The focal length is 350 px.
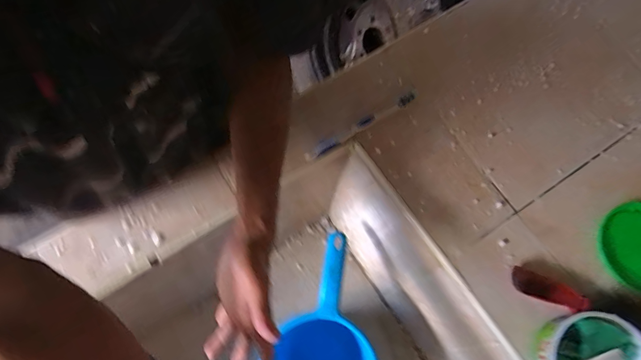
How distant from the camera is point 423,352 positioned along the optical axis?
0.574m

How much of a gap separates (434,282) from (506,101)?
28.1 centimetres

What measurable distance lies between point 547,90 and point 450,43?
0.159 m

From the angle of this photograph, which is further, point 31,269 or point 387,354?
point 387,354

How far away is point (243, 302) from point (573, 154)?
1.596 feet

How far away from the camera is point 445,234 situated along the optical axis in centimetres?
46.2

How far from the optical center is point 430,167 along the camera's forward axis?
19.07 inches

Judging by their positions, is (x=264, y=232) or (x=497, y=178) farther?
(x=497, y=178)

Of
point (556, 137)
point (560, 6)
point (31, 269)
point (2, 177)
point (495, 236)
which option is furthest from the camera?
point (560, 6)

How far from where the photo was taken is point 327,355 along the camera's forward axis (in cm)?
50.5

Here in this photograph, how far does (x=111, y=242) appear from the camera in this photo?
450 mm

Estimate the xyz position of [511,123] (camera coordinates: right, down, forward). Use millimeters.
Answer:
(274, -81, 504)

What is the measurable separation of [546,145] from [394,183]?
229 mm

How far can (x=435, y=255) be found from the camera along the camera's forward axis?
460mm

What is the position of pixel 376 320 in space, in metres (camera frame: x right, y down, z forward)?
(0.095, 0.238, 0.595)

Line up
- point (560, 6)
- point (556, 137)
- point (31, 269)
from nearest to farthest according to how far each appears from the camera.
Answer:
point (31, 269) < point (556, 137) < point (560, 6)

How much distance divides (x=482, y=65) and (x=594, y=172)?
8.63 inches

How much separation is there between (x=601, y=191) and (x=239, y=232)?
0.501 metres

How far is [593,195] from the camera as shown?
0.496 m

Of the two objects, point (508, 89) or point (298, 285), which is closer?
point (508, 89)

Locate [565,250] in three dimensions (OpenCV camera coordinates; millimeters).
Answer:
(322, 93, 462)

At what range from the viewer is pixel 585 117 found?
0.524m

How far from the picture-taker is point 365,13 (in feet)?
3.878
